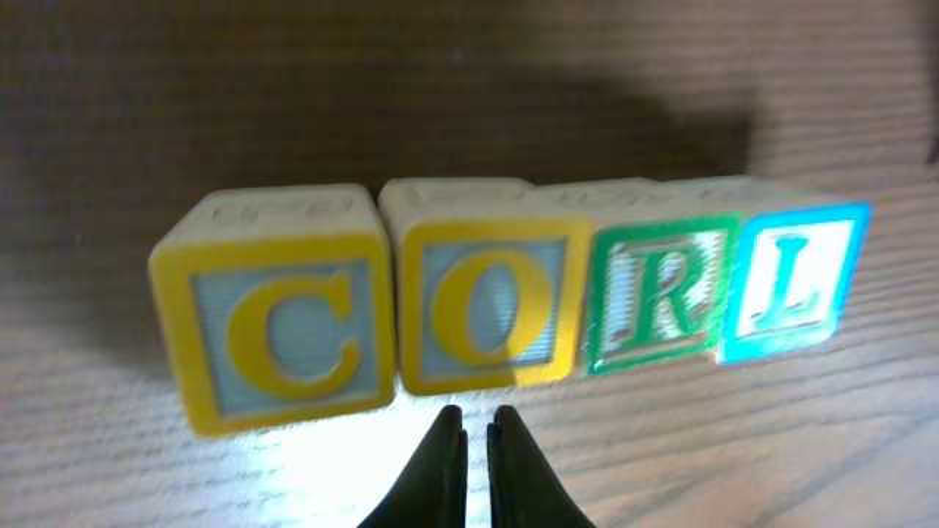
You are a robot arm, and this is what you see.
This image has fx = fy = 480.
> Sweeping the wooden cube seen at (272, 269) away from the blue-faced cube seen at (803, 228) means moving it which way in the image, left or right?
left
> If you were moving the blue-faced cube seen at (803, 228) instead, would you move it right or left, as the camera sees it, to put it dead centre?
left
